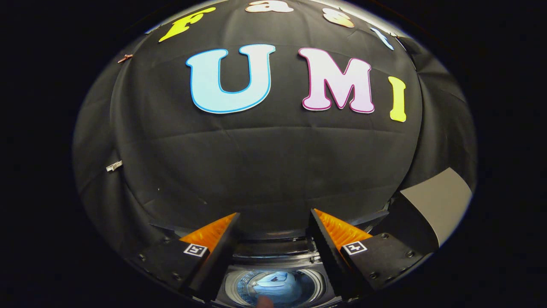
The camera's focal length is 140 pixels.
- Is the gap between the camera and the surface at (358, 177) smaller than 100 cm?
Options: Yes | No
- Yes
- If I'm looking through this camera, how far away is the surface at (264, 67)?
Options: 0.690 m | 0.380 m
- 0.380 m
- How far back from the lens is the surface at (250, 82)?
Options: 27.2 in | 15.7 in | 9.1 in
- 15.7 in
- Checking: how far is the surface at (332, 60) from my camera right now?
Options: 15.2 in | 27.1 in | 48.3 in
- 15.2 in
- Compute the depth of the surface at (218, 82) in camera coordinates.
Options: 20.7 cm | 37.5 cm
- 37.5 cm
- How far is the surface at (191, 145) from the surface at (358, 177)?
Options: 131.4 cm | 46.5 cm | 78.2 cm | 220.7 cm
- 78.2 cm
